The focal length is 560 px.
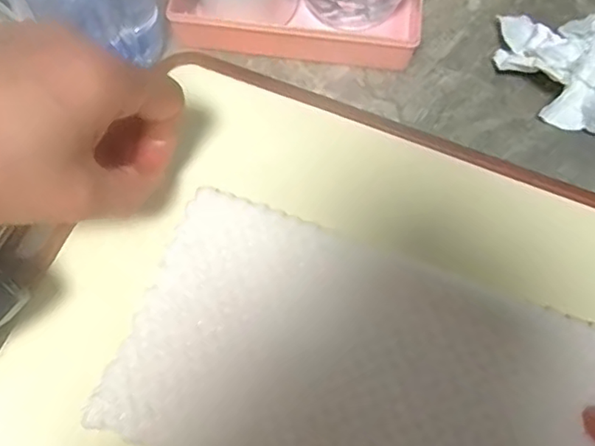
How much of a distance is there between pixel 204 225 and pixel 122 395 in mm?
82

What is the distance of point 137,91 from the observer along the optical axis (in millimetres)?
203

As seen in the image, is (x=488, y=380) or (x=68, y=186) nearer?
(x=68, y=186)

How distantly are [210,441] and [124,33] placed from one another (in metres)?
0.222

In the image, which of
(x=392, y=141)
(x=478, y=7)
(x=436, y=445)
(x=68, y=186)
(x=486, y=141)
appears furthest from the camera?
(x=478, y=7)

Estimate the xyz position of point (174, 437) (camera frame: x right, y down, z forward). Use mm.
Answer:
(-50, 87, 224)

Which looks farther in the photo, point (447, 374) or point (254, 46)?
point (254, 46)

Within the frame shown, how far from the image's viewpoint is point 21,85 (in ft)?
0.590

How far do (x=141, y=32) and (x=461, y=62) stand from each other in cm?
18.2

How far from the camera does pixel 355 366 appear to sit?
23.4 cm

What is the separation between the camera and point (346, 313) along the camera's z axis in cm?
24.3

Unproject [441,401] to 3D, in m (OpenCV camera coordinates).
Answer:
(0.058, 0.072, 0.230)

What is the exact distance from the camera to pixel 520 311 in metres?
0.246

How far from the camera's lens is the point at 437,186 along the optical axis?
0.889ft

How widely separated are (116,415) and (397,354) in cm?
11.9

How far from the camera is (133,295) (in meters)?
0.247

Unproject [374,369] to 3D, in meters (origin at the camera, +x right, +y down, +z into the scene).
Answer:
(0.031, 0.061, 0.234)

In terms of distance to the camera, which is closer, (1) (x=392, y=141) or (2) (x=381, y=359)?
(2) (x=381, y=359)

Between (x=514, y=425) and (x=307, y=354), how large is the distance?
3.41 inches

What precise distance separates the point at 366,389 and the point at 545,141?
0.171 metres

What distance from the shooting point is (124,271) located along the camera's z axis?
0.252 m

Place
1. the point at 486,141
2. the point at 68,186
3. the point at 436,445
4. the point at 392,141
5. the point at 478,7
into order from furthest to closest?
the point at 478,7, the point at 486,141, the point at 392,141, the point at 436,445, the point at 68,186

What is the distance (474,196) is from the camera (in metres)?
0.271
